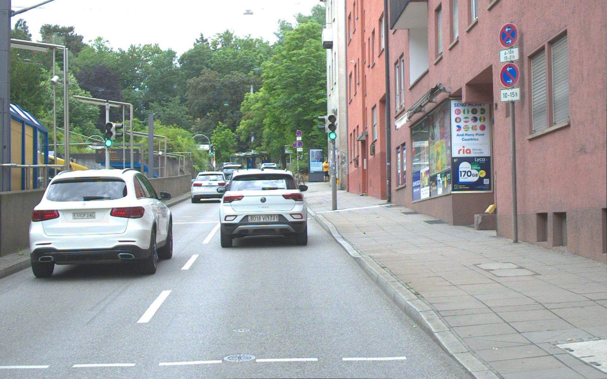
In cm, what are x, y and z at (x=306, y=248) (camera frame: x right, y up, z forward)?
(10, -125, 2152)

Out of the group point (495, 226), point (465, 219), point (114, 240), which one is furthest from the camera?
point (465, 219)

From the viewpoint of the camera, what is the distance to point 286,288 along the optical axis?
14.6m

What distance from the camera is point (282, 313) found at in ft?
39.9

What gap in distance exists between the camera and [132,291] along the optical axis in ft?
49.3

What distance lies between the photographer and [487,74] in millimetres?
21809

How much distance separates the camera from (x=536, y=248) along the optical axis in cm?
1763

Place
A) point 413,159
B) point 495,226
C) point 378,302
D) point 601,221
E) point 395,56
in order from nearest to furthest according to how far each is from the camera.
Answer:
point 378,302 → point 601,221 → point 495,226 → point 413,159 → point 395,56

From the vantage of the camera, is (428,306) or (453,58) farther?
(453,58)

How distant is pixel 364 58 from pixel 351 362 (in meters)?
42.0

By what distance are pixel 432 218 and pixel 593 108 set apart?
43.7 feet

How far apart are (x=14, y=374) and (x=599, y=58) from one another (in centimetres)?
905

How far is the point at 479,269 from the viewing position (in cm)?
1473

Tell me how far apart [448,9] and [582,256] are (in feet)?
41.5

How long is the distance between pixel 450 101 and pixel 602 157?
40.1ft

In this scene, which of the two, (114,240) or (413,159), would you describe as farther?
(413,159)

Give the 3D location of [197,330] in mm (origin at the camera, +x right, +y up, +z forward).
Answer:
(-1066, -1478, 11123)

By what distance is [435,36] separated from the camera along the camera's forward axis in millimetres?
31826

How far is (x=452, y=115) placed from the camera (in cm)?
2588

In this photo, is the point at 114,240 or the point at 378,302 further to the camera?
the point at 114,240

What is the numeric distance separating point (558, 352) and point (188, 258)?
39.2ft

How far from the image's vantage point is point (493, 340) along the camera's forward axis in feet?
31.0

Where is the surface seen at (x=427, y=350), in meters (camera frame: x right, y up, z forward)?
(1.10, -1.43, 9.47)
